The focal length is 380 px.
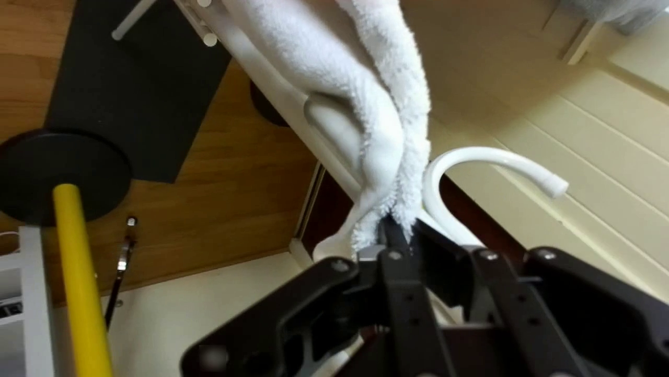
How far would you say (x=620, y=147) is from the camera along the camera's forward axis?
72.0 cm

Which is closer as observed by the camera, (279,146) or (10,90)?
(10,90)

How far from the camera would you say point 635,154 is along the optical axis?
701mm

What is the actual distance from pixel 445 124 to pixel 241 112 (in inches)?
29.36

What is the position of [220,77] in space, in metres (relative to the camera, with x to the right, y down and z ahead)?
(-0.389, -0.380, 1.282)

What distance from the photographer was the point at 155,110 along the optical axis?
124.1 cm

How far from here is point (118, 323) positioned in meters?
1.735

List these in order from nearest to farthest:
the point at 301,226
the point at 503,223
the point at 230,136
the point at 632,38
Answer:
the point at 632,38
the point at 503,223
the point at 230,136
the point at 301,226

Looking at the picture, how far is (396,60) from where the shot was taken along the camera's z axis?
0.481ft

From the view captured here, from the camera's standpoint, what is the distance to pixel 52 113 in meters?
1.104

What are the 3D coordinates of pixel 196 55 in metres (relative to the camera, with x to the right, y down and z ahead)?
(-0.434, -0.419, 1.191)

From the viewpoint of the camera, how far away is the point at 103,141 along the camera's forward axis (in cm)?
124.9

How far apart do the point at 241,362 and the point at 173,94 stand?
4.286ft

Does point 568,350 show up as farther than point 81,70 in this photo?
No

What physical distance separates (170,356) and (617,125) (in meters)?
1.739

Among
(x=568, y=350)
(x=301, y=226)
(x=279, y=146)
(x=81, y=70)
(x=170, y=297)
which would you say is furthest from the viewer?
(x=301, y=226)

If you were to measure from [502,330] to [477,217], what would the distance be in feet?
3.530

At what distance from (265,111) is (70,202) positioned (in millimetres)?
713

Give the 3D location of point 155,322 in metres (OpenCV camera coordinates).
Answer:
(-0.828, 0.602, 1.753)

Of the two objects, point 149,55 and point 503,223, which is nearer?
point 503,223

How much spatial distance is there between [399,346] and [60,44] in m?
1.255

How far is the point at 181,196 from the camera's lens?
5.060 feet

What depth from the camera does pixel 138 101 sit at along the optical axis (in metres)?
1.196
